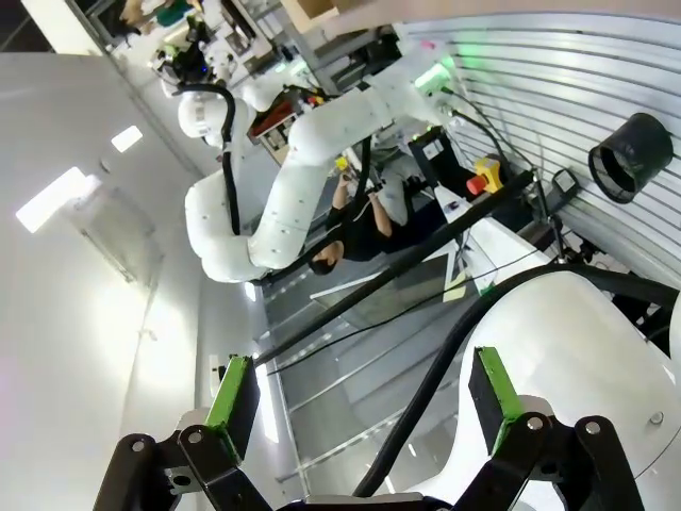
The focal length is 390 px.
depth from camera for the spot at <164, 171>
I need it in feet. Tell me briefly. Around 14.7 feet.
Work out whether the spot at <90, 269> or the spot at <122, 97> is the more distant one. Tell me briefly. The spot at <122, 97> sits farther back.
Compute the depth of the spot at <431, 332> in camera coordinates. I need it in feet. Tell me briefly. That's 11.2 feet.
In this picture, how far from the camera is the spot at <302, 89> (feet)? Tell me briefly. Its depth is about 7.5 feet.
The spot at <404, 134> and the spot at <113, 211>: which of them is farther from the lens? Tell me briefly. Looks like the spot at <113, 211>.
